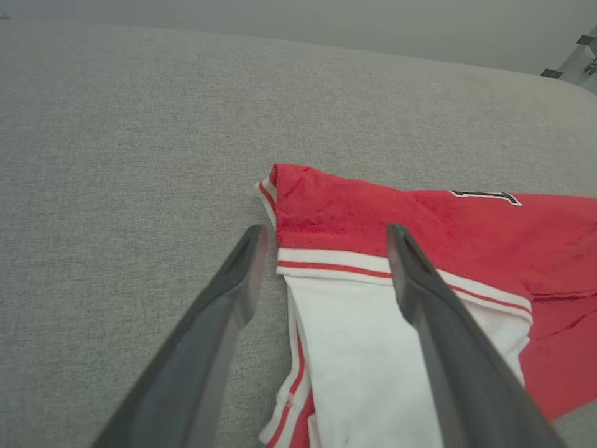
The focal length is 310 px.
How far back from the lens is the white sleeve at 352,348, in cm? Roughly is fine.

16 cm

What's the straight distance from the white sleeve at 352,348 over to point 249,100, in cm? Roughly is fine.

22 cm

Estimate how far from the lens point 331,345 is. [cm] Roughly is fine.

16 cm

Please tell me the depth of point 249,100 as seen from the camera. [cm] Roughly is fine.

27 cm

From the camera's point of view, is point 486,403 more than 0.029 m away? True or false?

true

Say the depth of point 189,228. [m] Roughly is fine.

0.20 m

